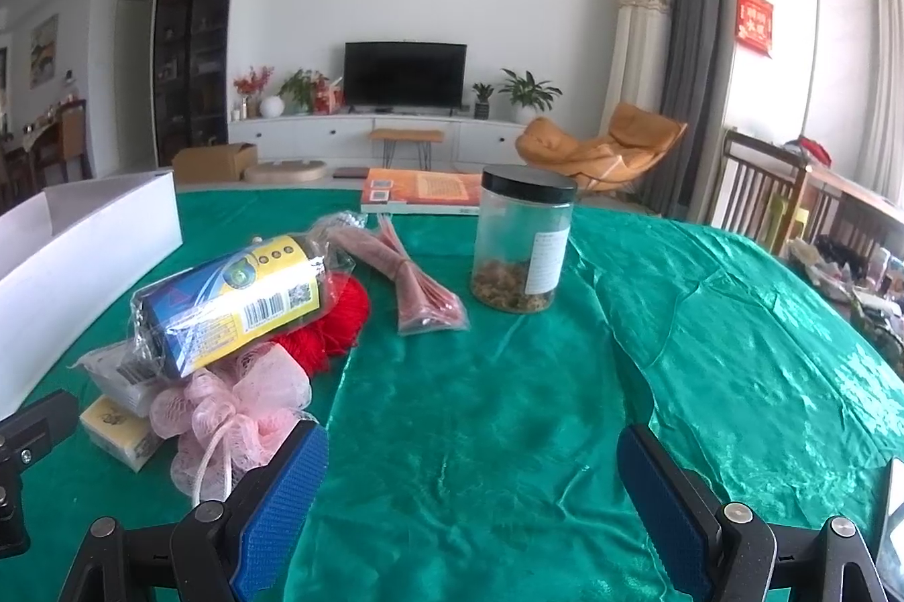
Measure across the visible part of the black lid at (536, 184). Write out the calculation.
True size: about 8.0 cm
Opposite edges: (482, 174), (576, 193)
Size in pixels = sqrt((576 - 482)^2 + (193 - 174)^2) = 96 px
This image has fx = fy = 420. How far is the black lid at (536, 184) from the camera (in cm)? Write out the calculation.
Distance from the camera = focal length * true size / size in pixels = 420 * 8.0 / 96 = 35.0 cm
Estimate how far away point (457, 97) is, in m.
2.640
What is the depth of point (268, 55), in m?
2.396
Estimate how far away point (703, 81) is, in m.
1.928
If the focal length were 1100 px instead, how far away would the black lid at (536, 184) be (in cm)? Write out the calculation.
Distance from the camera = focal length * true size / size in pixels = 1100 * 8.0 / 96 = 91.7 cm
